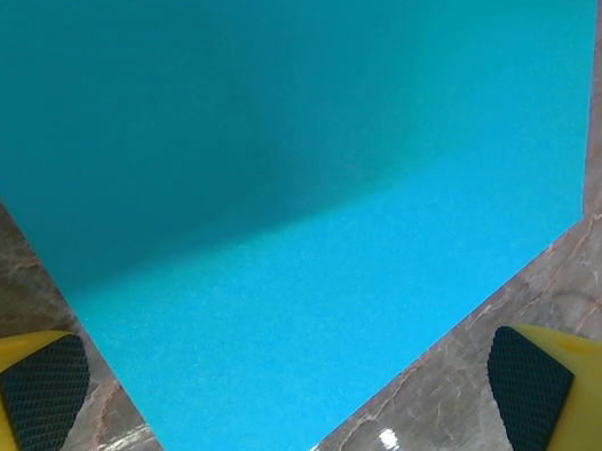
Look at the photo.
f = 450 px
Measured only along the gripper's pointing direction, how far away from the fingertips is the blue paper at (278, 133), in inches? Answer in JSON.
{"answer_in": 1.1}
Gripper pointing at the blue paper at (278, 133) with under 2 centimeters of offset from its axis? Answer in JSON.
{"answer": false}
